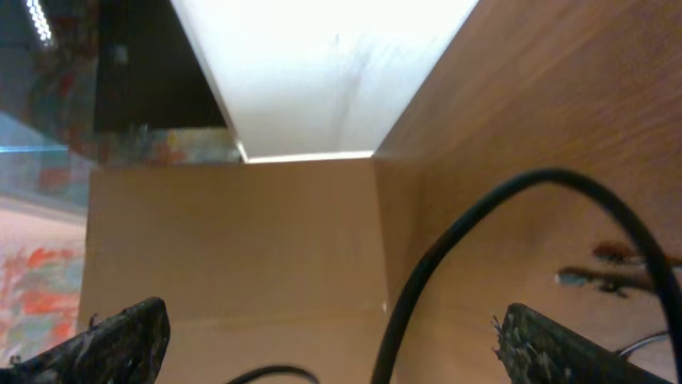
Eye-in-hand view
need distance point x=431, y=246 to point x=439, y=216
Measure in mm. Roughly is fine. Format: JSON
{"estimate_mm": 68}
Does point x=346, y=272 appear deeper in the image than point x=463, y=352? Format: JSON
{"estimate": true}
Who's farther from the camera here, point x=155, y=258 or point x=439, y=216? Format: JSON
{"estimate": "point x=155, y=258"}
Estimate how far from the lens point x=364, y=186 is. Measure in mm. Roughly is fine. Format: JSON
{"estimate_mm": 955}
